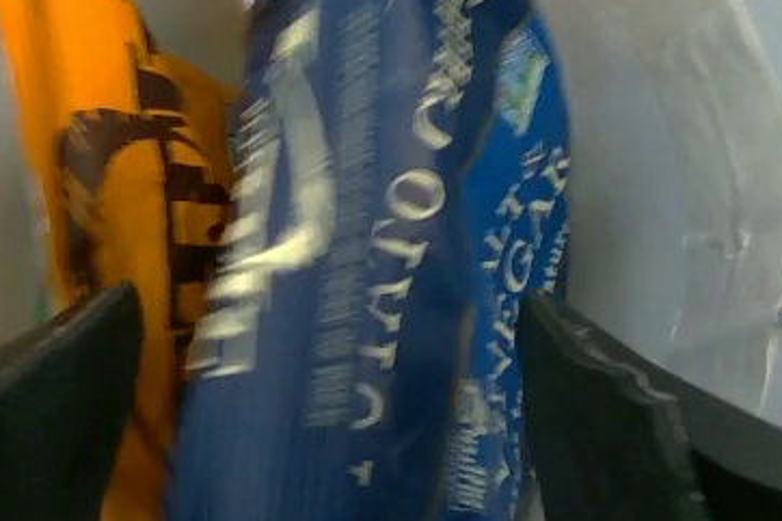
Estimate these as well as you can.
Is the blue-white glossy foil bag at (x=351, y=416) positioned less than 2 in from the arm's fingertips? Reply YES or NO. YES.
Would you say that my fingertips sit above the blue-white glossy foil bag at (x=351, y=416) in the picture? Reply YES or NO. YES.
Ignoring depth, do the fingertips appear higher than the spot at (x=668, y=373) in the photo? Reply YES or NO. YES.
